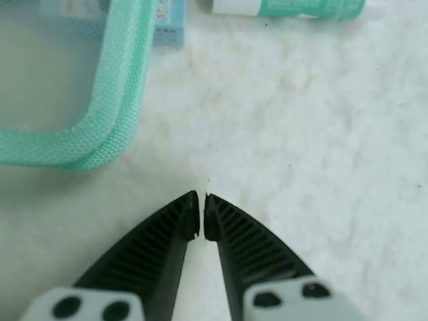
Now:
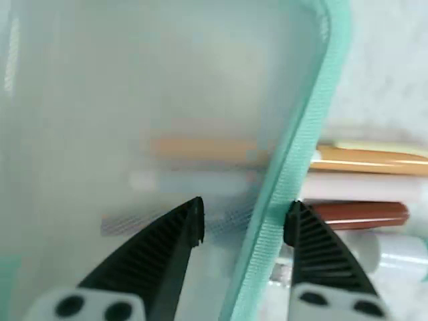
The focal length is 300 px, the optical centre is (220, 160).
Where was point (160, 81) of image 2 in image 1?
out of view
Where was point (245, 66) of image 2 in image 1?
out of view
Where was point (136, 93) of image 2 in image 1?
out of view
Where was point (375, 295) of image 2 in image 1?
on the gripper
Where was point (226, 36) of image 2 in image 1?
out of view
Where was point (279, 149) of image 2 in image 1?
out of view
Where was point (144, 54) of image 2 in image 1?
out of view
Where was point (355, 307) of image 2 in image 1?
on the gripper
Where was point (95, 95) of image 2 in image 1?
out of view
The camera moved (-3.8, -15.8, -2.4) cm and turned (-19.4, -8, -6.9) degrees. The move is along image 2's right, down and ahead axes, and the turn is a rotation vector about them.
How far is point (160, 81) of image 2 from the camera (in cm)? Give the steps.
In image 1: out of view, so can't triangulate
Depth by eye ≈ 14.4 cm
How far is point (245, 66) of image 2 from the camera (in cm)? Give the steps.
In image 1: out of view, so can't triangulate
Depth by eye ≈ 14.1 cm
